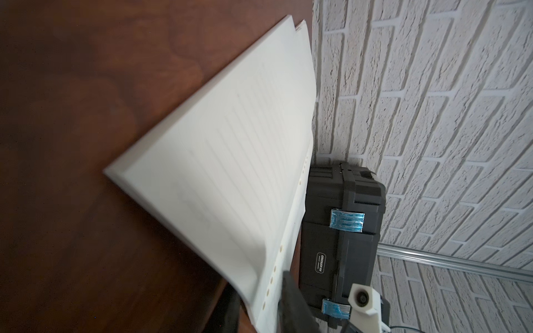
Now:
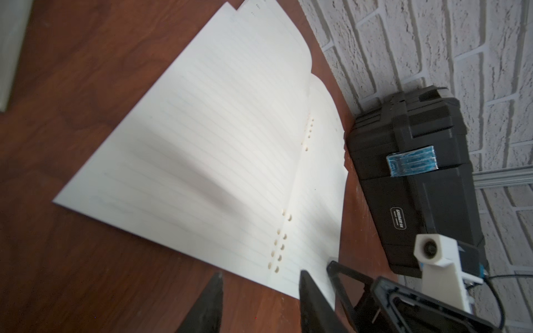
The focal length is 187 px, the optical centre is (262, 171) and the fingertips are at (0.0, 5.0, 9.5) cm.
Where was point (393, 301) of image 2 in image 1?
out of view
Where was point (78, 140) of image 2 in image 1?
[173, 69]
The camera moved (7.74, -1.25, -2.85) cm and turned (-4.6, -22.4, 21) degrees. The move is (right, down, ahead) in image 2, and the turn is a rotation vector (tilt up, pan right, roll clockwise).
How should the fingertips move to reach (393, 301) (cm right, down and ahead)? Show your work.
Match in image 1: out of view, so can't triangulate
Estimated depth: about 16.3 cm
Right of the camera: about 11.5 cm
Down from the camera: about 10.7 cm
From the fingertips = (right, down, depth) - fingertips = (11.5, 10.7, 16.3) - (0.0, 5.0, 9.5) = (11.5, 5.7, 6.8) cm
Between the fingers? no
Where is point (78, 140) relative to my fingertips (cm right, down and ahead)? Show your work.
Match in image 1: (173, 69)
Lens distortion: small
Corrected for the turn = (173, 69) rotated by (4.6, 22.4, -21) degrees = (220, 87)
Disparity in x = 220 - 78 = 142 px
Pixels from centre = 220 - 262 = -42 px
Depth = (focal length * move right - pixels from centre * move ahead) / disparity = (187 * 7.74 - (-42) * (-2.85)) / 142 = (1447.38 - 119.7) / 142 = 1327.68 / 142 = 9.3 cm
Right of the camera = (x - centre x) * depth / focal length = (78 - 262) * 9.3 / 187 = -9.2 cm
Down from the camera = (y - centre y) * depth / focal length = (140 - 171) * 9.3 / 187 = -1.5 cm
From the fingertips = (right, down, depth) - fingertips = (-9.2, -1.5, 9.3) - (0.0, 5.0, 9.5) = (-9.2, -6.5, -0.2) cm
Between the fingers? no
